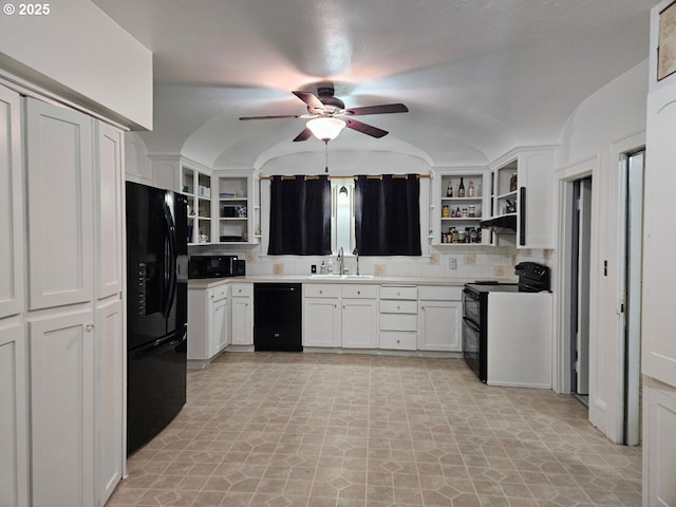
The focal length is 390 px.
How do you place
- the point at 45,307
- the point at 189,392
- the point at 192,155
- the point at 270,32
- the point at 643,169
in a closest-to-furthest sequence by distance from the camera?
the point at 45,307
the point at 270,32
the point at 643,169
the point at 189,392
the point at 192,155

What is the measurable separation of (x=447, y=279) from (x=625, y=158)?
263 cm

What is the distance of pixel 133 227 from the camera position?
2338 mm

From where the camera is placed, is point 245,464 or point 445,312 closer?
point 245,464

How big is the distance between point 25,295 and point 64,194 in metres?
0.45

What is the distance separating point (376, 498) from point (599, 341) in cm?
197

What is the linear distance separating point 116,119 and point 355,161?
350 centimetres

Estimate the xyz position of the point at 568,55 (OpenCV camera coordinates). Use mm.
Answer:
(1398, -1200, 2355)

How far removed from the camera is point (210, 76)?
2.72 meters

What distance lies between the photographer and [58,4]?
1646mm

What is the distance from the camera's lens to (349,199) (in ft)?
17.4

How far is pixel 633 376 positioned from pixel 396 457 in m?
1.69

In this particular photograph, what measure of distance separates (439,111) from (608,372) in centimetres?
242

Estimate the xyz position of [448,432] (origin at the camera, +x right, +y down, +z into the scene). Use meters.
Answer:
(0.78, 1.27, 2.75)

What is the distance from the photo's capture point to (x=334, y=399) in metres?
3.34

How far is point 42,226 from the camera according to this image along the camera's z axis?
1.58 m

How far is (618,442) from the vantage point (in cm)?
261

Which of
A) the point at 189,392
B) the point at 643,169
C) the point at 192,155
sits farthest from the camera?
the point at 192,155

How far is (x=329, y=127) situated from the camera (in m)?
2.88

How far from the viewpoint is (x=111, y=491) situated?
2.06 meters

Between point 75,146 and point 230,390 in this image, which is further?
point 230,390

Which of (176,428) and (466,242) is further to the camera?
(466,242)

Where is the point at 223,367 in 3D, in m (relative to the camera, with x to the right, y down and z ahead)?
(-1.24, 1.22, 4.19)
